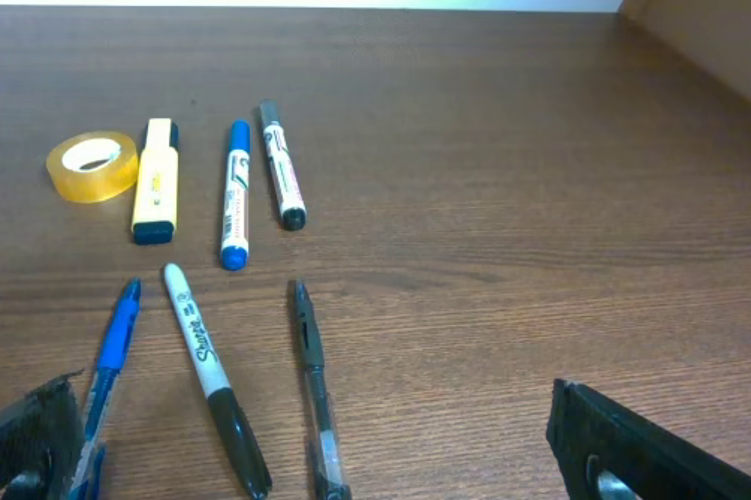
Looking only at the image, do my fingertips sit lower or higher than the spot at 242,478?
higher
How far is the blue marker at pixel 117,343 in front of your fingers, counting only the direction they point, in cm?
12.2
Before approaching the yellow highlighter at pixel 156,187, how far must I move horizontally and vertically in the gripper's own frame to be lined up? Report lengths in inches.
left: 4.2, down: 1.3
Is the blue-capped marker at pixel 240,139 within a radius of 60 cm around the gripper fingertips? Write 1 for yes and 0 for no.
1
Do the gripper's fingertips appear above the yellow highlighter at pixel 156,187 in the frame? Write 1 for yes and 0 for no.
0
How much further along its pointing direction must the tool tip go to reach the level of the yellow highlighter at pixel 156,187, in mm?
220
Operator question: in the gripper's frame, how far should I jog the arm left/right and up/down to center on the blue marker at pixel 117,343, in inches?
left: 4.0, down: 3.2
